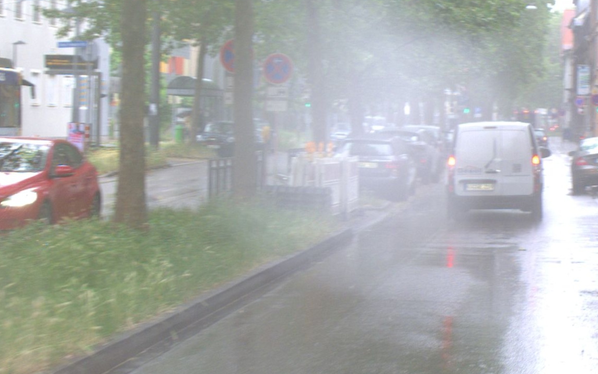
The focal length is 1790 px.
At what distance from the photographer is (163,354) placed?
13012mm

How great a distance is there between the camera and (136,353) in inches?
491

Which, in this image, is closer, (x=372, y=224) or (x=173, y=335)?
(x=173, y=335)

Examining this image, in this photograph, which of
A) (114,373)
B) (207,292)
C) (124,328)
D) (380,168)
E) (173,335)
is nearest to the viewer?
(114,373)

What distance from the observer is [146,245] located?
16.9 meters

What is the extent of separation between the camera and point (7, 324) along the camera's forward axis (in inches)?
429

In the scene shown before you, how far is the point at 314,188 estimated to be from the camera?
99.2 ft

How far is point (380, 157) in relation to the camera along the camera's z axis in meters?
38.8

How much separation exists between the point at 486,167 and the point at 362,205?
2423 mm

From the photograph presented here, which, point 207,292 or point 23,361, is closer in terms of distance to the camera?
point 23,361

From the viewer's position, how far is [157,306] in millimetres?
13970

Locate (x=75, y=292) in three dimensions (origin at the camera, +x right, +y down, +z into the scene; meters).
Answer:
(-1.52, 0.72, 12.25)

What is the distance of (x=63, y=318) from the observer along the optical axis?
11540 mm

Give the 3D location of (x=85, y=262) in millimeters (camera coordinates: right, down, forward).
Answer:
(-1806, 640, 15212)

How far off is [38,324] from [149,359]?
1.96 m

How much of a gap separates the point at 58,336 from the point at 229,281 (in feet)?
18.9

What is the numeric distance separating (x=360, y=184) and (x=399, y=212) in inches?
115

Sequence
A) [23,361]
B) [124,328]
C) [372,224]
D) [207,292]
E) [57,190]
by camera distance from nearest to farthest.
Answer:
[23,361]
[124,328]
[207,292]
[57,190]
[372,224]

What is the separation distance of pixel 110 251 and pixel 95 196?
8449 millimetres

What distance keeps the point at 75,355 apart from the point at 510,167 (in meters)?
21.0

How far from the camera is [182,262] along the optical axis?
636 inches

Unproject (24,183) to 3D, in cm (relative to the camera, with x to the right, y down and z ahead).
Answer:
(-341, -4, 2224)

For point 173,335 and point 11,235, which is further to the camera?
point 11,235
